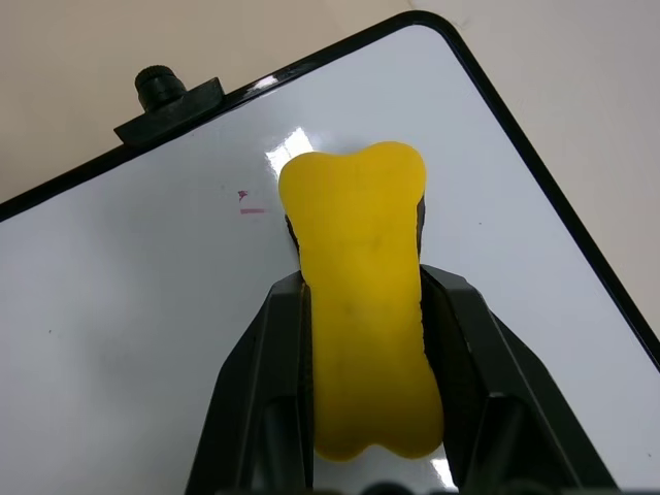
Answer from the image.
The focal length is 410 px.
### Guess how far pixel column 321, row 64 is from the lens. Reply in plain English.
The camera sees pixel column 321, row 64 at a depth of 12.2 cm.

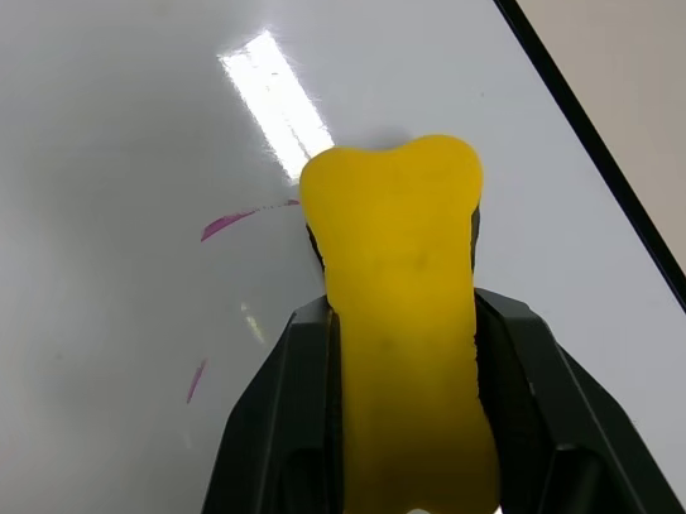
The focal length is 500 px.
### Guess how far pixel column 463, row 221 is from the lens. Reply in plain English.
The camera sees pixel column 463, row 221 at a depth of 8.9 cm.

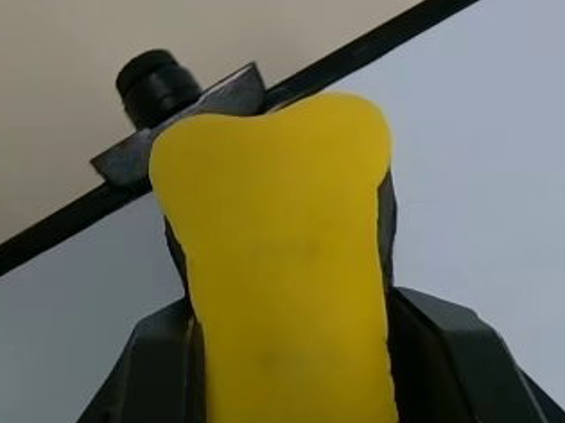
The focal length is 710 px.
### Guess how far the eraser at column 296, row 386 is from the lens. Reply in plain English.
The camera sees the eraser at column 296, row 386 at a depth of 8.0 cm.

